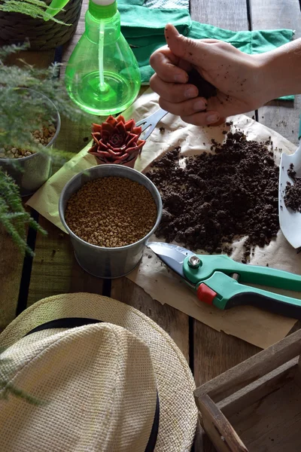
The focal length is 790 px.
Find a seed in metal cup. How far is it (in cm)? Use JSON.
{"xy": [108, 218], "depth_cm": 80.7}
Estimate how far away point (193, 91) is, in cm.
84.7
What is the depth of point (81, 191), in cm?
81.5
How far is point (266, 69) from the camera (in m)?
0.866
